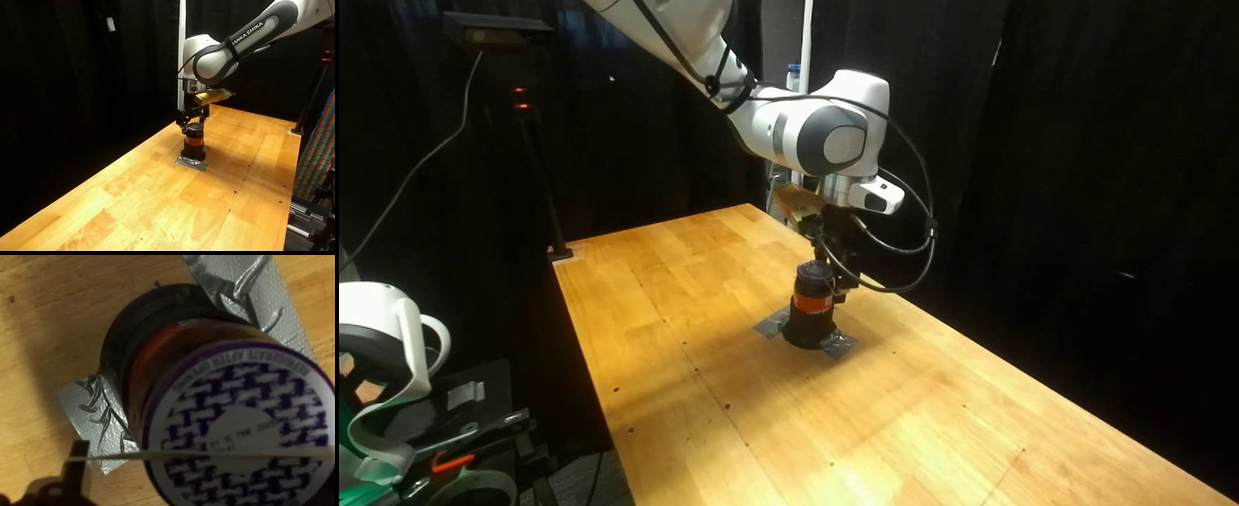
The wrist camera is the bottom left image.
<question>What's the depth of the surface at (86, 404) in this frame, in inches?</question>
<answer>It's roughly 9.8 inches from the lens.</answer>
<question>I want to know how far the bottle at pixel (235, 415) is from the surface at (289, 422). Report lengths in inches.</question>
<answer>Estimated: 0.7 inches.</answer>
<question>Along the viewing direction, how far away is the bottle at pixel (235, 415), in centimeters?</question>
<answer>I'd estimate 12.6 centimeters.</answer>
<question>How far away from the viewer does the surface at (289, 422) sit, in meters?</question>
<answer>0.127 meters from the camera.</answer>
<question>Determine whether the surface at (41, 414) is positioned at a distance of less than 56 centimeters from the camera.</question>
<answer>Yes.</answer>
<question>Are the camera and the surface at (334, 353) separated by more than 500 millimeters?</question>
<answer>No.</answer>
